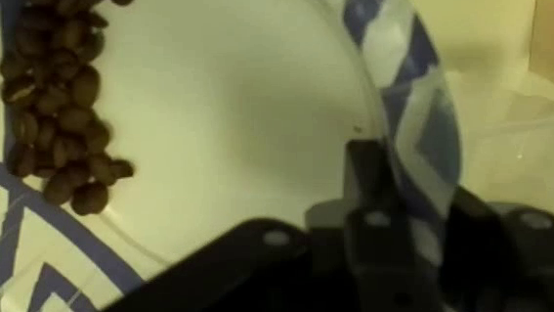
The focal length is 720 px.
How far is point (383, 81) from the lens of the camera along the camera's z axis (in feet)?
0.430

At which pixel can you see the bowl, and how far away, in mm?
(211, 73), 189 mm

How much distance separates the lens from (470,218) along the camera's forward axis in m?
0.131

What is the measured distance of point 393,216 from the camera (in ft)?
0.428

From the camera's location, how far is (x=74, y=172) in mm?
206

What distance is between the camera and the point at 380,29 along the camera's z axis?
12.7 cm

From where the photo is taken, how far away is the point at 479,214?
0.429 feet

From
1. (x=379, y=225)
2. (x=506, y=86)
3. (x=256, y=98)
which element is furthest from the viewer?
(x=506, y=86)

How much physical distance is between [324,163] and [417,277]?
0.272ft

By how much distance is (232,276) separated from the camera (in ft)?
0.362

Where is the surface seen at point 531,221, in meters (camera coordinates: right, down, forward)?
(0.045, 0.011, 0.129)

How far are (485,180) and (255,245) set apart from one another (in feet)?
1.825

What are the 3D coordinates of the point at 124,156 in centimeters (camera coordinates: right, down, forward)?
(-4.5, 0.0, 20.9)

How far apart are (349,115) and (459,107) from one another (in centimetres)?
41.3

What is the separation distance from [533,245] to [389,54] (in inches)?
1.59

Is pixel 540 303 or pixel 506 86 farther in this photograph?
pixel 506 86

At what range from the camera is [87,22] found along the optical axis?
18.7 centimetres

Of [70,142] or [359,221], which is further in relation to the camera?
[70,142]
